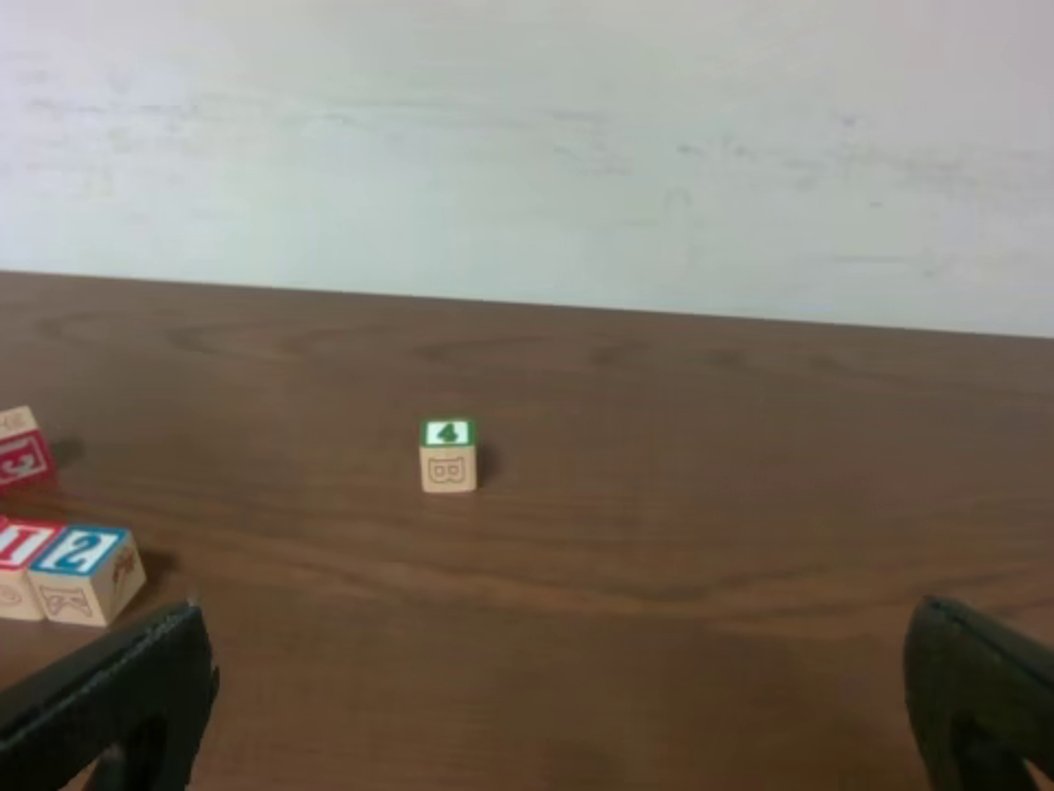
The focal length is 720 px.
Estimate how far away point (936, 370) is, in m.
0.54
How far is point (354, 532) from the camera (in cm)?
36.3
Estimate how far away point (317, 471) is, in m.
0.41
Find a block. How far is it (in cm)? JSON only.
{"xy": [86, 570], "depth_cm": 29.2}
